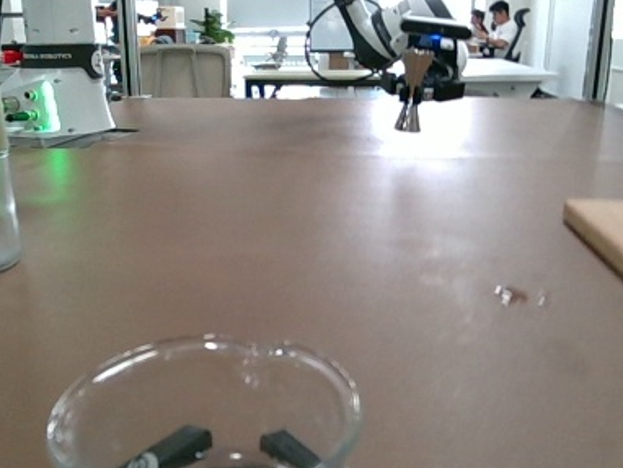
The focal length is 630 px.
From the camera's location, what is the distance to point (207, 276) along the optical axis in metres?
0.44

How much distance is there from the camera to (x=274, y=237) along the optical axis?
20.51 inches

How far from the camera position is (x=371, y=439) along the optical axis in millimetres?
265

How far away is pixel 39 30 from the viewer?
92.1 centimetres

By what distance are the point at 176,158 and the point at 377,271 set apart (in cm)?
47.1

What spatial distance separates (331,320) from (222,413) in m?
0.21

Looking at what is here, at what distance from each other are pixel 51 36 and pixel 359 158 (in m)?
0.51

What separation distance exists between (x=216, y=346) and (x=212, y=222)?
0.39 m

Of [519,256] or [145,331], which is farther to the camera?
[519,256]

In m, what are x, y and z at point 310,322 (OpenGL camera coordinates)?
(-0.001, -0.051, -0.369)

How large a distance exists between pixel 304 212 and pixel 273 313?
0.23 m

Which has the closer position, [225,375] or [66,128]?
[225,375]

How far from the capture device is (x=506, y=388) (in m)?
0.30

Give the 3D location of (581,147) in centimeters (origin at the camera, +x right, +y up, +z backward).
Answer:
(38.9, 12.5, -92.2)

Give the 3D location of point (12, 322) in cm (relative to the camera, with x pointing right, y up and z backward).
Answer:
(-17.6, -5.2, -36.5)

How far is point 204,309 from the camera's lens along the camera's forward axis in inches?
15.16

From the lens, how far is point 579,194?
65.5 centimetres

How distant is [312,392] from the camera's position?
167 millimetres

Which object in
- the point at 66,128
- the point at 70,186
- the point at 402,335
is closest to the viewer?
the point at 402,335

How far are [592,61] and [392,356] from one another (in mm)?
1398

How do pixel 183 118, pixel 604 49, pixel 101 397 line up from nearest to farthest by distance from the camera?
pixel 101 397
pixel 183 118
pixel 604 49

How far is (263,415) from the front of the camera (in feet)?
0.55

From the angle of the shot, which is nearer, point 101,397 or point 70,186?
point 101,397
